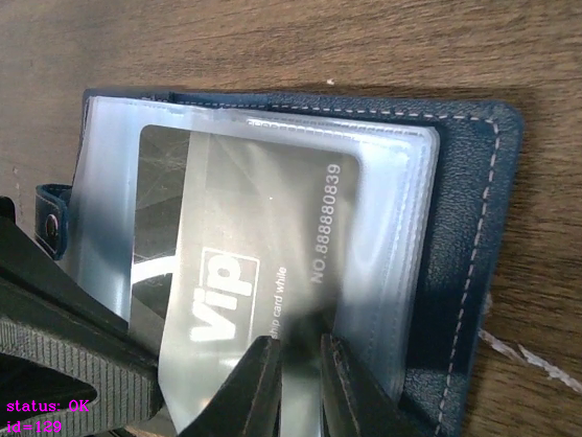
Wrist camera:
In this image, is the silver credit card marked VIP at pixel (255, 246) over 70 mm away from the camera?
yes
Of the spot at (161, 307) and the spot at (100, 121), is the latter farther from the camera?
yes
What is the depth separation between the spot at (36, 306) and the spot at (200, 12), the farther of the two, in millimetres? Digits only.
26
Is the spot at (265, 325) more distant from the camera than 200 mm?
no
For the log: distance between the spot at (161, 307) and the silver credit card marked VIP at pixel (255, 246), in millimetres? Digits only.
35
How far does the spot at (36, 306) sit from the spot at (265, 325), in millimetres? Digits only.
60
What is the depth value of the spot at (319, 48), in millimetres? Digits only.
104
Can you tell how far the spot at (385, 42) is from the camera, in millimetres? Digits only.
94
